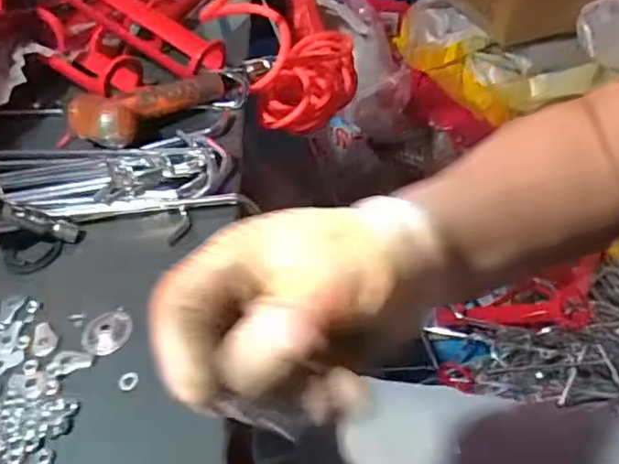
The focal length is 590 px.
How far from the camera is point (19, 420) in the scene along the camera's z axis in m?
0.342

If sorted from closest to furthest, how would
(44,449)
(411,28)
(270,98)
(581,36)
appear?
(44,449) < (270,98) < (581,36) < (411,28)

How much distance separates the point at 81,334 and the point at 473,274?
25.7 cm

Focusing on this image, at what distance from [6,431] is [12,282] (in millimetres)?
136

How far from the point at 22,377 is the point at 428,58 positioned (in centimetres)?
76.7

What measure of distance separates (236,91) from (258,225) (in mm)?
366

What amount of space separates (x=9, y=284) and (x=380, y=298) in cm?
33.3

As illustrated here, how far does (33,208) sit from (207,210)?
0.137 meters

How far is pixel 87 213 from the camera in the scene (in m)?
0.464

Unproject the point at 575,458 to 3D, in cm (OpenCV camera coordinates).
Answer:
(18.5, 15.9, 44.7)

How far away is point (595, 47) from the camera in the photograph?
3.081 feet

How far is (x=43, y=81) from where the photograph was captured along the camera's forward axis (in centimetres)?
59.5

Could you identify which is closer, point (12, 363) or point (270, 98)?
point (12, 363)

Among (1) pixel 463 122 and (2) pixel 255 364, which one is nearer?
(2) pixel 255 364

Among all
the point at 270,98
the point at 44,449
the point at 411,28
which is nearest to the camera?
the point at 44,449

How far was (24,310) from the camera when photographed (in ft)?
1.344

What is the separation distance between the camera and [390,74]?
0.951m

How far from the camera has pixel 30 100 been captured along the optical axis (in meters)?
0.602

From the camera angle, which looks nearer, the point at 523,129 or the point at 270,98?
the point at 523,129

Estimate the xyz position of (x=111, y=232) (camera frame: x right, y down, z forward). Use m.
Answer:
(-0.160, 0.000, 0.465)

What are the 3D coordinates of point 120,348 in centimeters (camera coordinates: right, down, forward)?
(-12.2, 7.5, 37.6)

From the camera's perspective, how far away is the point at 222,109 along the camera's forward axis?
0.567 metres

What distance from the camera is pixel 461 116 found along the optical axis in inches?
38.16
